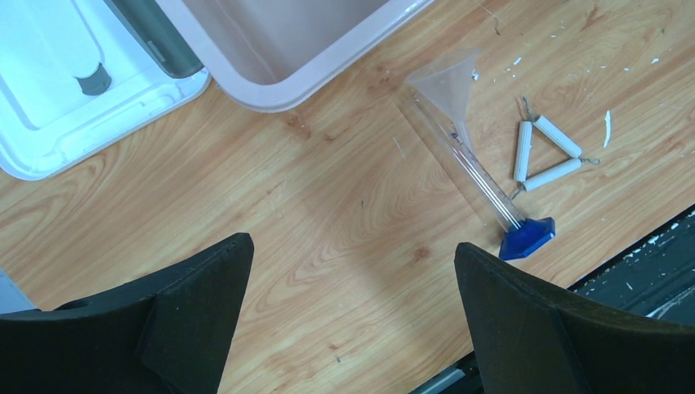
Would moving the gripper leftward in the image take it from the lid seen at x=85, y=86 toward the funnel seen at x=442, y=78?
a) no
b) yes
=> a)
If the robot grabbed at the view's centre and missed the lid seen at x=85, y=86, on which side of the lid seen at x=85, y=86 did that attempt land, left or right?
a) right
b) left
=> a)
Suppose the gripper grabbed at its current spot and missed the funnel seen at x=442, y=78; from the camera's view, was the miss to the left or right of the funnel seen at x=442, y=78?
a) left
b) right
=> a)
